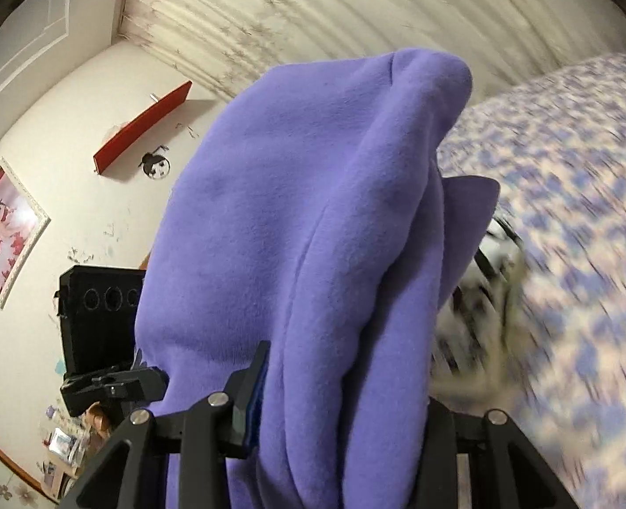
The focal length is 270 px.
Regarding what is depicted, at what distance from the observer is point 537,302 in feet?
0.924

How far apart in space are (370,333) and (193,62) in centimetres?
179.2

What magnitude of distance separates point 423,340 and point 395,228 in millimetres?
32

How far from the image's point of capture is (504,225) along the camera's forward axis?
28.5 cm

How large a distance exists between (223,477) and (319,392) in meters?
0.035

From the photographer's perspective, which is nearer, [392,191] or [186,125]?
[392,191]

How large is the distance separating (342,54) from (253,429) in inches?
50.91

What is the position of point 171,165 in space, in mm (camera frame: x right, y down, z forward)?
(-771, -501, 1281)

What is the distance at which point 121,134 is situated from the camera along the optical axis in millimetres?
1002

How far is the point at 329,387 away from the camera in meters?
0.066

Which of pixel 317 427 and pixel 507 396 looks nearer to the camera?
pixel 317 427

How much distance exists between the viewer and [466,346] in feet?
0.758

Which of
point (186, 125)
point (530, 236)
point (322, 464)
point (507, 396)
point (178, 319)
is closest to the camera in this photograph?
point (322, 464)

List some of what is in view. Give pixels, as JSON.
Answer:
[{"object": "purple floral sheet", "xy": [581, 237]}, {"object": "sweatshirt", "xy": [316, 237]}]

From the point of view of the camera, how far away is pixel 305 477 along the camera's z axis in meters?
0.058

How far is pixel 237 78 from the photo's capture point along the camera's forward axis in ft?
3.927

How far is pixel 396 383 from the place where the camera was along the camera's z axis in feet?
0.204

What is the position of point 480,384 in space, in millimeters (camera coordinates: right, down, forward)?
(198, 149, 245)
